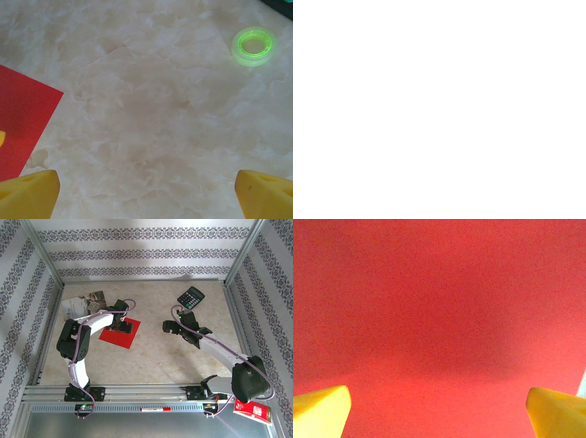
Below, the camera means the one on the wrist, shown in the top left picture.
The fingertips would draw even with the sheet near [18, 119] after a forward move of 19 cm.
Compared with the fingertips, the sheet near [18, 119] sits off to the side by 21 cm to the left.
